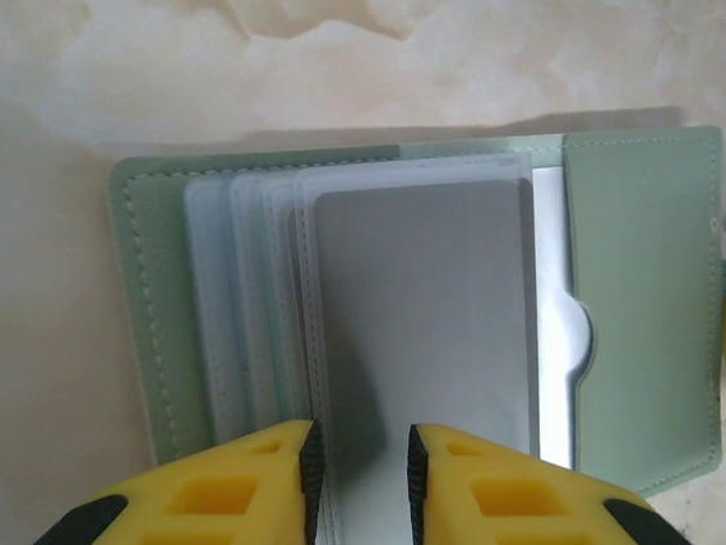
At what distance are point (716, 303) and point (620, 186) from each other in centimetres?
5.6

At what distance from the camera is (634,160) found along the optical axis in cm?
13.0

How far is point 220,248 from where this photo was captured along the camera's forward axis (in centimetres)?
9.1

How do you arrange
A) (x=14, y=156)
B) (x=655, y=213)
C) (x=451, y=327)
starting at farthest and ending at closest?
(x=655, y=213)
(x=451, y=327)
(x=14, y=156)

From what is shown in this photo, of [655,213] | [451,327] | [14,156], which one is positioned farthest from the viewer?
[655,213]

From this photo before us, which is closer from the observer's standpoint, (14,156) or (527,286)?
(14,156)

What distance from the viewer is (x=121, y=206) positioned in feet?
0.287

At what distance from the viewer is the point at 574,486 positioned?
6.8 centimetres

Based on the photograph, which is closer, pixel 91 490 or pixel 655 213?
pixel 91 490

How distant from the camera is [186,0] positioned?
3.48 inches

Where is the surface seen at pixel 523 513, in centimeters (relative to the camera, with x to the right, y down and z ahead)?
(2.3, 3.5, 7.3)

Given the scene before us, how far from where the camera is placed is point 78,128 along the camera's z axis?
0.083 meters

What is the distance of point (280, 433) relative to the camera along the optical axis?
8.4 cm

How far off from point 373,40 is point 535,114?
0.157 feet

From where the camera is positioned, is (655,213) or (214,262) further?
(655,213)

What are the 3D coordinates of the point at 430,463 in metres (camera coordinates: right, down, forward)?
(0.010, 0.029, 0.076)

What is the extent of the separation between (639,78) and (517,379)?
0.095 metres

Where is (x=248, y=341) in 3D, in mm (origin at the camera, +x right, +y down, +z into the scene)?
(-21, 13, 94)

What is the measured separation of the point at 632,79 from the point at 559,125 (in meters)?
0.032

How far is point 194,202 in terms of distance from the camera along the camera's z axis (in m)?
0.089

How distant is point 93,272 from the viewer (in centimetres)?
8.7

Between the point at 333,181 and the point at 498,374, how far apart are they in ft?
0.194

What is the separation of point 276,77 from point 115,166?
3.4 centimetres
